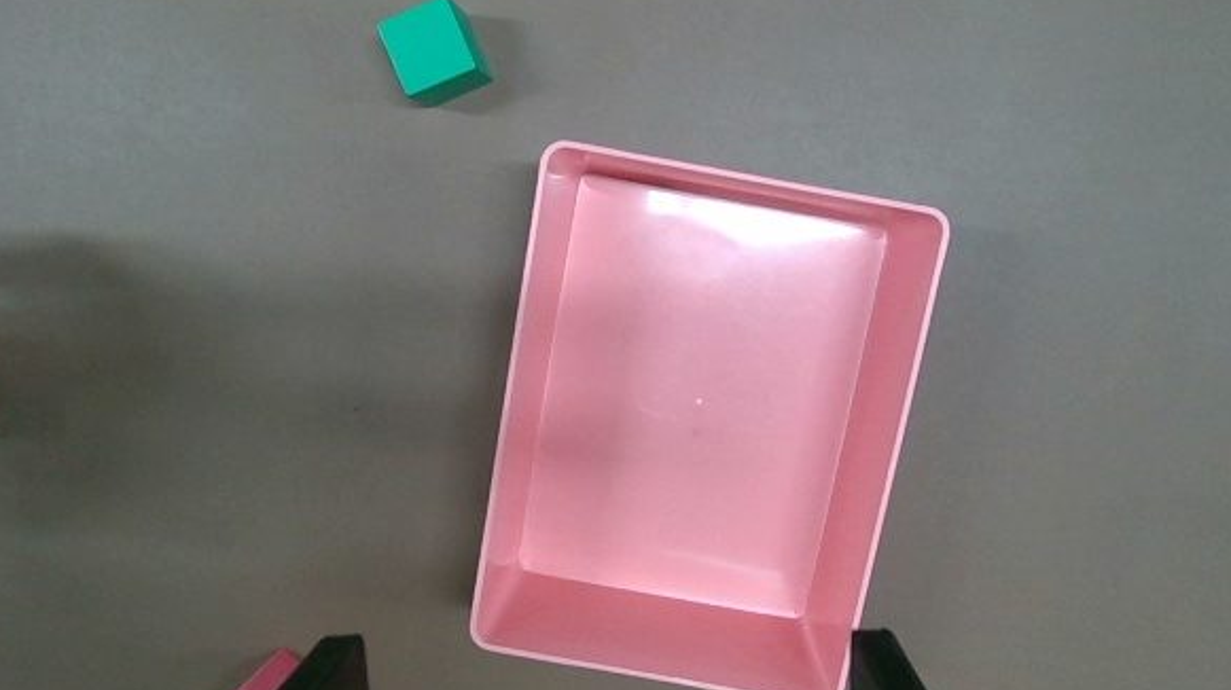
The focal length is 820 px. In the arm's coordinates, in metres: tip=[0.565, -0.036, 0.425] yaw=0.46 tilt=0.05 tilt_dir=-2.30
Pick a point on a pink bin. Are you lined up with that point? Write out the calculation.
Pink bin: pixel (522, 473)
Going straight down, the gripper lands at: (670, 348)
Gap right in the picture ≈ -0.104 m
Gap up in the picture ≈ -0.082 m
Picture right, in the arm's axes = (cos(yaw), sin(yaw)) = (cos(0.46), sin(0.46)) = (0.896, 0.444)
Picture up, in the arm's axes = (-sin(yaw), cos(yaw)) = (-0.444, 0.896)
Move = gap right × picture right + gap up × picture up = -0.104 × (0.896, 0.444) + (-0.082) × (-0.444, 0.896) = (-0.057, -0.120) m
Goal = tip + move = (0.565, -0.036) + (-0.057, -0.120) = (0.508, -0.156) m
Length of the move = √((-0.057)² + (-0.120)²) = 0.133 m
Lined up (within 0.02 m)? 0.133 ≥ 0.02, so no
